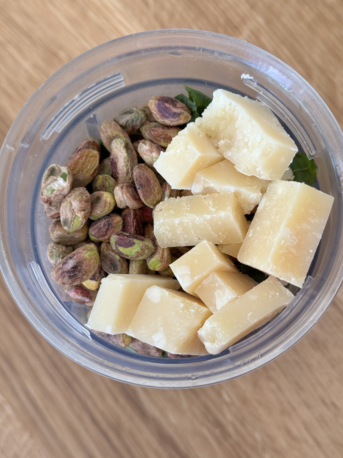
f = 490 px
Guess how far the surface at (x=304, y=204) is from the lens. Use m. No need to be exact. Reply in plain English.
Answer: I'd say 0.16 meters.
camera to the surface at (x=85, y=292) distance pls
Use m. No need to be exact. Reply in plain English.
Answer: The camera is 0.19 meters from the surface at (x=85, y=292).
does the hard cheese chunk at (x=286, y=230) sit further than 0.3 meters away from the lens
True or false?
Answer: false
